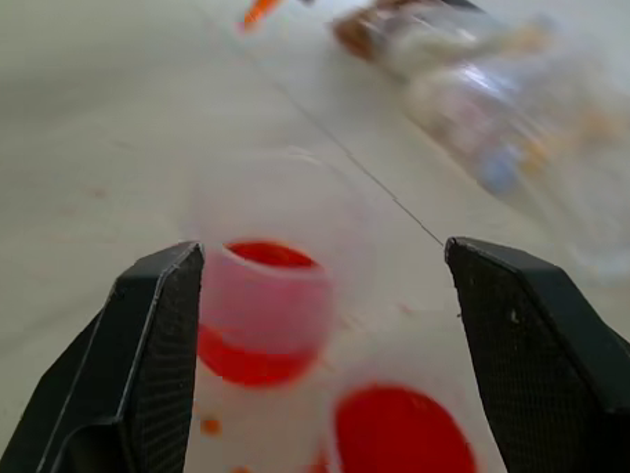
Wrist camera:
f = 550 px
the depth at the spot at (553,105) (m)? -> Roughly 0.531 m.
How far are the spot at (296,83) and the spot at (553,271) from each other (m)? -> Roughly 0.536 m.
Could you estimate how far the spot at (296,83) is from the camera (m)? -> Roughly 0.584 m.
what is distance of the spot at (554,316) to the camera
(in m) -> Roughly 0.070 m.
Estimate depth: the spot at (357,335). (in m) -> Roughly 0.345 m.
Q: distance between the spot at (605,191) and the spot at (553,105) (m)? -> Roughly 0.110 m.
